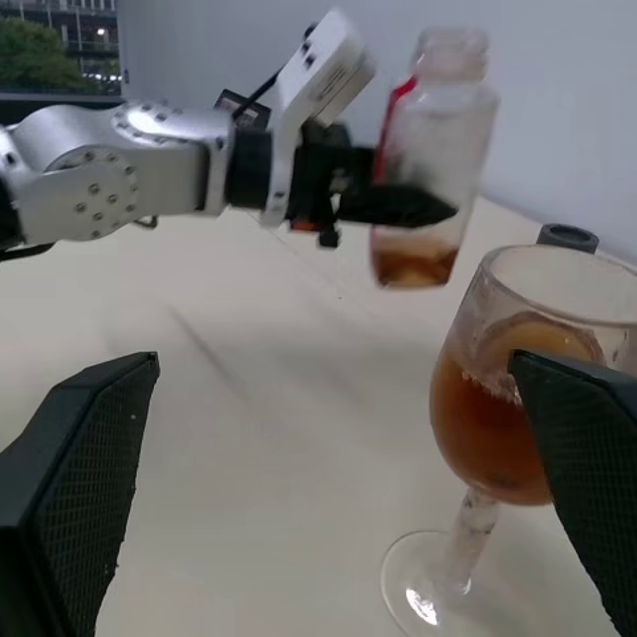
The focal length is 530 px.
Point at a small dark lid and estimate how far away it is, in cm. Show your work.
Pixel: (559, 235)
Edge pixels: (541, 232), (598, 242)
Size in the image = sqrt((598 - 541)**2 + (242 - 232)**2) = 58 px
True size ~ 6.6 cm
Distance from the camera = focal length * true size / size in the image = 530 * 6.6 / 58 = 60.3 cm
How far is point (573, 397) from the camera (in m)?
0.084
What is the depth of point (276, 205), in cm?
32.1
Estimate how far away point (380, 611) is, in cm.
24.9
